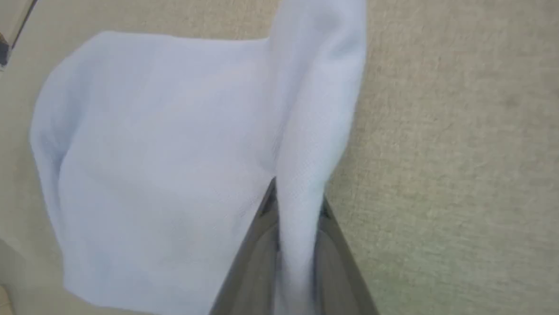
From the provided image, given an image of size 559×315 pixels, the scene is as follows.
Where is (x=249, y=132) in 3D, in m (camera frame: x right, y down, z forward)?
(-0.017, -0.015, 0.136)

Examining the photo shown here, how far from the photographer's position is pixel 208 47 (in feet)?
0.51

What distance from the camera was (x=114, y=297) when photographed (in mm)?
142

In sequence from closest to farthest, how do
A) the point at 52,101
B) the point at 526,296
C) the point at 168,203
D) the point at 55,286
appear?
the point at 526,296
the point at 168,203
the point at 52,101
the point at 55,286

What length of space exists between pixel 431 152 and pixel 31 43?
560 millimetres

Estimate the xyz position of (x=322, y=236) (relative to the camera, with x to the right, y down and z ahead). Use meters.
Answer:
(0.013, 0.024, 0.070)

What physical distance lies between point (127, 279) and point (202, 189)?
0.246ft

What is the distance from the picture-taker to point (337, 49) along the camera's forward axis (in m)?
0.09

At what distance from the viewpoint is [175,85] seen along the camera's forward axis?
15.5 centimetres

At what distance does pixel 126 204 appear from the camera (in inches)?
5.90

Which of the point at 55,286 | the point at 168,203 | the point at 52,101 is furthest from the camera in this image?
the point at 55,286

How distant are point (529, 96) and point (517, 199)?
4.8 cm

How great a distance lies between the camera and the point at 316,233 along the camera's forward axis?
2.89 inches

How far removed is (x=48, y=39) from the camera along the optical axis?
33.0 centimetres

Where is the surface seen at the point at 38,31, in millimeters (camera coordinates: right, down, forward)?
(-386, -202, 363)

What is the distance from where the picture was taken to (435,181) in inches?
4.37

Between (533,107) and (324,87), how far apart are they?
10.0 centimetres

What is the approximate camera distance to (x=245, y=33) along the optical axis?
0.574ft

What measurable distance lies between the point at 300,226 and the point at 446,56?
0.12 m

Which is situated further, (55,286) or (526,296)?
(55,286)

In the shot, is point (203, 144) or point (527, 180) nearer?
point (527, 180)

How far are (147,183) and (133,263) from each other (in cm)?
5.0

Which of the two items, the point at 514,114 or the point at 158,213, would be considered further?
the point at 158,213
